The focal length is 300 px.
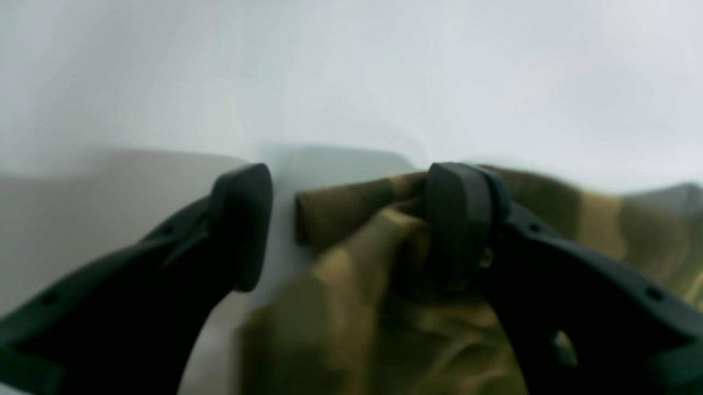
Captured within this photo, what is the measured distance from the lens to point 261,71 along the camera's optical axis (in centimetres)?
11.8

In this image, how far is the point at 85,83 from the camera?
4.65 inches

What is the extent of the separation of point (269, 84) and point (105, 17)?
6.9 centimetres

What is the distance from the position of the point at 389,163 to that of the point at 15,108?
0.155 m

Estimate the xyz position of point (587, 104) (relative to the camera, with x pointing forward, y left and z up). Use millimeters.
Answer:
(125, -97, 41)

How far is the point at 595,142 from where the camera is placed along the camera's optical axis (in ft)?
0.420

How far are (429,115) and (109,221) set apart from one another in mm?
142

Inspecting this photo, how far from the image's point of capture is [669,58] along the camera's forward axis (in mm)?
123

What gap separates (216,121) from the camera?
0.396 feet

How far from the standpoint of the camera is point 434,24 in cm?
11.8

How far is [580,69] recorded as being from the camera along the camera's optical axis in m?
0.122

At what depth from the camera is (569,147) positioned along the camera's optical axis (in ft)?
0.420

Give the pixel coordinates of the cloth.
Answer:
(357,308)

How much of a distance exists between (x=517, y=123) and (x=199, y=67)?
0.431 feet

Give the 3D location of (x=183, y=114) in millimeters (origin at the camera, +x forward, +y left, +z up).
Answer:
(120, 70, 35)
